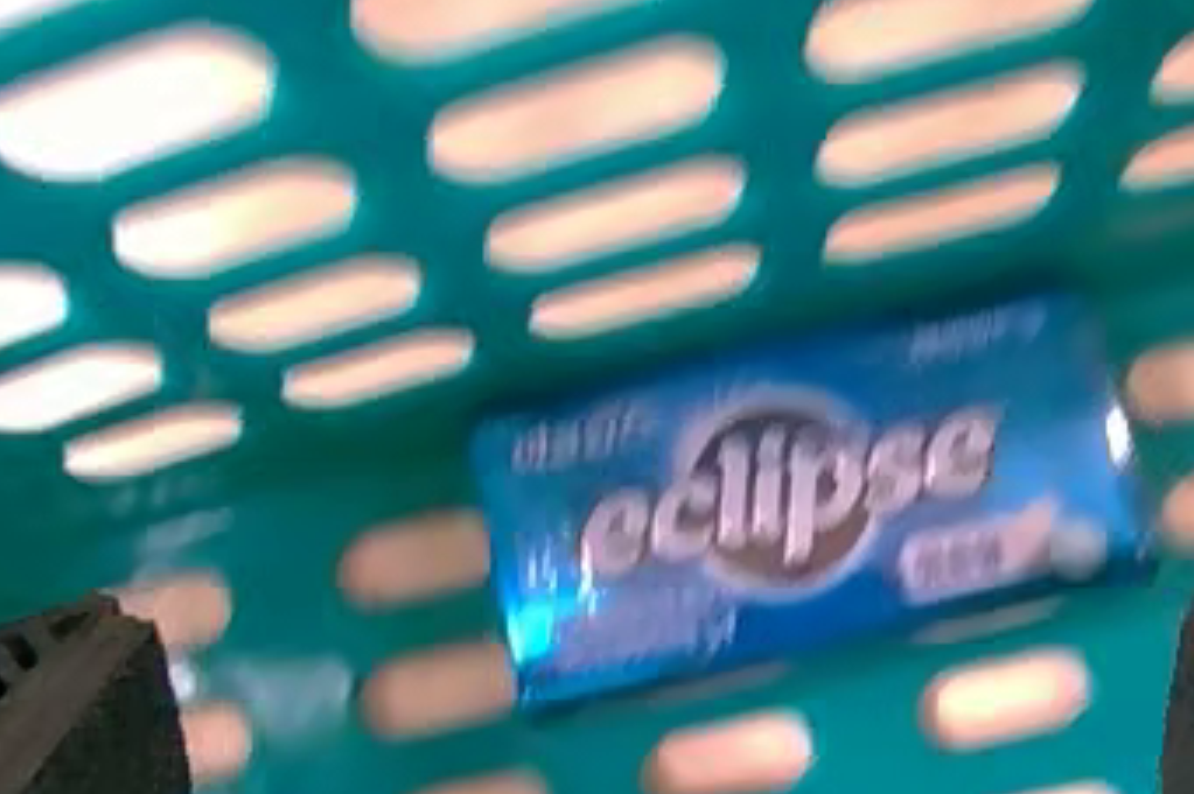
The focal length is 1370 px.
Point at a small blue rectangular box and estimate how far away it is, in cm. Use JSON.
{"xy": [765, 505], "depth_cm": 16.1}
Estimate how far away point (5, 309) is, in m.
0.128
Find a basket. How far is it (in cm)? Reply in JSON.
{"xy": [190, 96], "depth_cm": 10.5}
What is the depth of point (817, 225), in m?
0.146
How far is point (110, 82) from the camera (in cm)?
10.2
